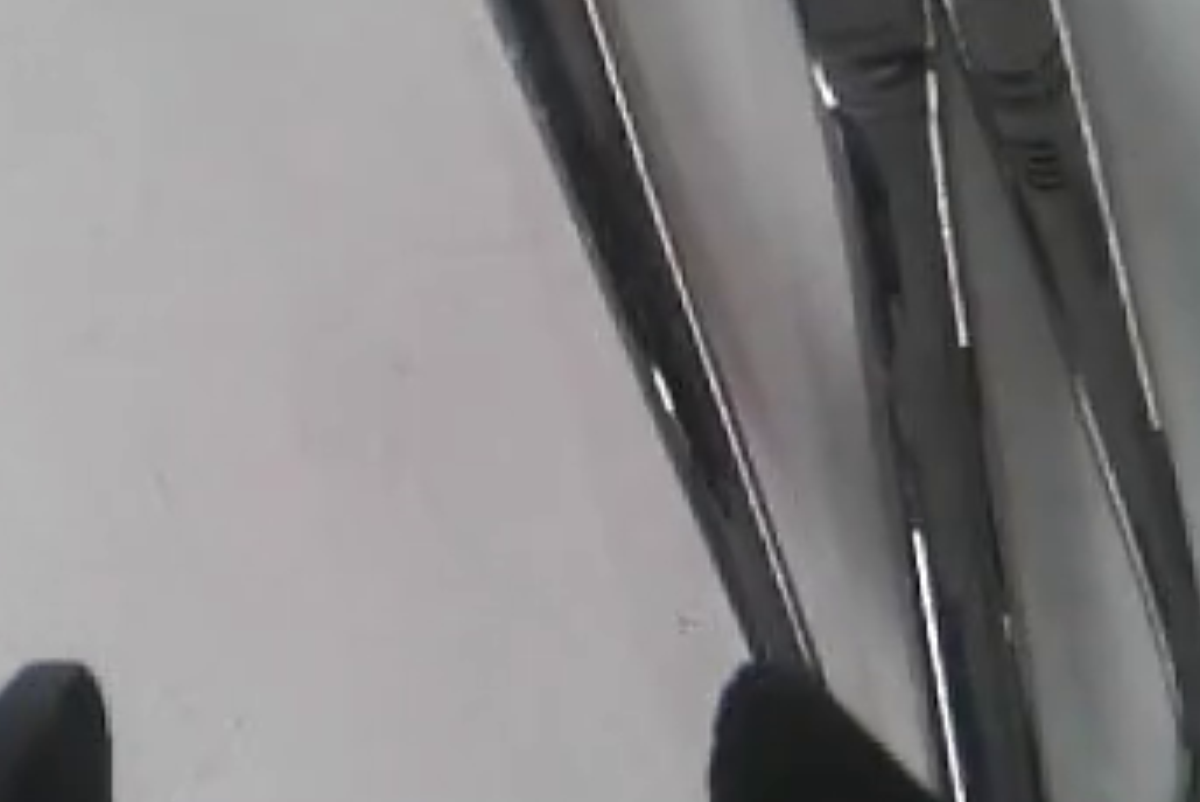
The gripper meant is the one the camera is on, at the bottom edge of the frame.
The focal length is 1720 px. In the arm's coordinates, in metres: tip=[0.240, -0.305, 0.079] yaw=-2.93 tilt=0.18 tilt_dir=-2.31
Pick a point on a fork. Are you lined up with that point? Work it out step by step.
Fork: pixel (1103, 369)
Going straight down, the gripper lands at: (336, 524)
Offset right in the picture ≈ 0.076 m
Offset up in the picture ≈ 0.014 m
Picture right, in the arm's axes = (cos(yaw), sin(yaw)) = (cos(-2.93), sin(-2.93)) = (-0.978, -0.210)
Picture up, in the arm's axes = (-sin(yaw), cos(yaw)) = (0.210, -0.978)
Move = offset right * picture right + offset up * picture up = 0.076 * (-0.978, -0.210) + 0.014 * (0.210, -0.978) = (-0.071, -0.030) m
New position = tip + move = (0.240, -0.305) + (-0.071, -0.030) = (0.169, -0.335) m
Length of the move = sqrt((-0.071)^2 + (-0.030)^2) = 0.077 m
Lined up (within 0.02 m)? 0.077 >= 0.02, so no
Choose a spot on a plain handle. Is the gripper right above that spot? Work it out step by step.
Plain handle: pixel (589, 127)
Going straight down, the gripper lands at: (336, 524)
Offset right in the picture ≈ 0.024 m
Offset up in the picture ≈ 0.039 m
Picture right, in the arm's axes = (cos(yaw), sin(yaw)) = (cos(-2.93), sin(-2.93)) = (-0.978, -0.210)
Picture up, in the arm's axes = (-sin(yaw), cos(yaw)) = (0.210, -0.978)
Move = offset right * picture right + offset up * picture up = 0.024 * (-0.978, -0.210) + 0.039 * (0.210, -0.978) = (-0.015, -0.043) m
New position = tip + move = (0.240, -0.305) + (-0.015, -0.043) = (0.225, -0.348) m
Length of the move = sqrt((-0.015)^2 + (-0.043)^2) = 0.046 m
Lined up (within 0.02 m)? 0.046 >= 0.02, so no
